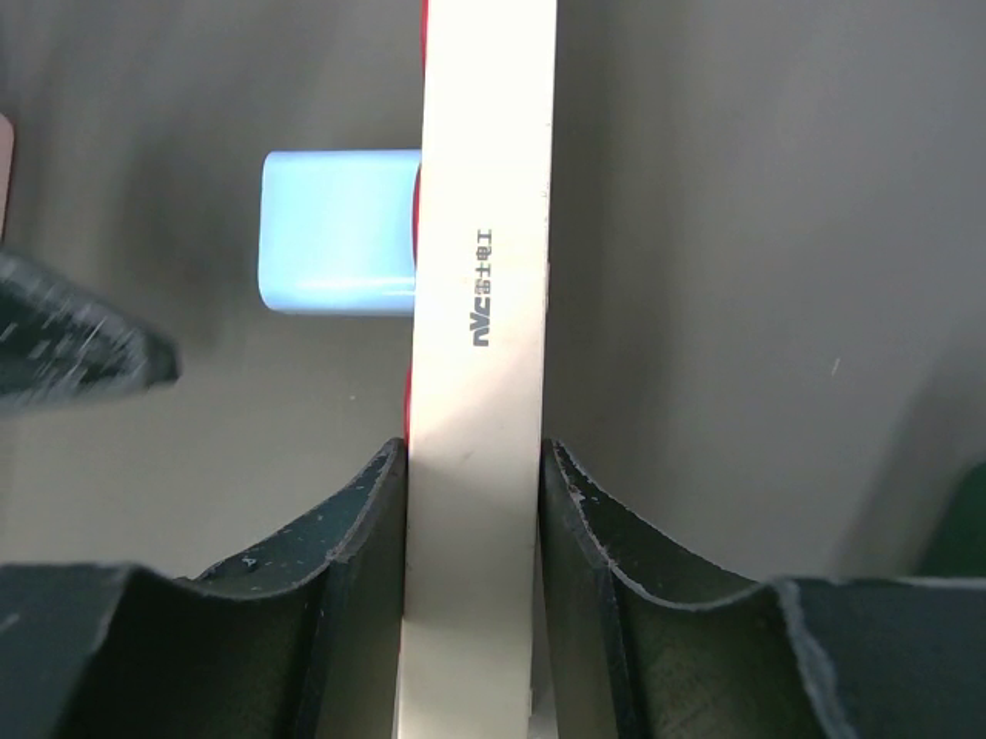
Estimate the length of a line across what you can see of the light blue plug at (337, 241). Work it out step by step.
True size ≈ 4.0 cm
Edges: (334, 312), (341, 151)
Size in the image = √((341 - 334)² + (312 - 151)²) = 161 px
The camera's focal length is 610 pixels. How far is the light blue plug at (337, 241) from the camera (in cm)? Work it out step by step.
Distance = focal length × true size / size in the image = 610 × 4.0 / 161 = 15.2 cm
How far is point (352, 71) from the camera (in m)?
0.193
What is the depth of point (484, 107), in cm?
12.7
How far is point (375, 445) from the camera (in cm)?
18.7
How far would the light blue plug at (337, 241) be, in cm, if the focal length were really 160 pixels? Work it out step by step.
Distance = focal length × true size / size in the image = 160 × 4.0 / 161 = 4.0 cm
